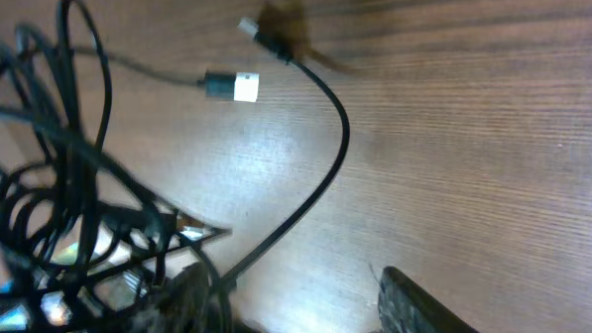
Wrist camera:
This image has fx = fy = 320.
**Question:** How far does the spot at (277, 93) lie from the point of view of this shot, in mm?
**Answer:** 200 millimetres

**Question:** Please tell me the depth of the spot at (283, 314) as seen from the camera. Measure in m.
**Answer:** 0.332 metres

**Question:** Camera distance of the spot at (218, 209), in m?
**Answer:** 0.311 metres

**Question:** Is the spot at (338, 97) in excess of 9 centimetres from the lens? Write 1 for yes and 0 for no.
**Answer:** 1

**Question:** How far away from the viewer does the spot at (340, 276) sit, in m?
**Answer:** 0.246 metres

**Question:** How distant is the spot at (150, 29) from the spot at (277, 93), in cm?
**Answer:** 12.7 centimetres

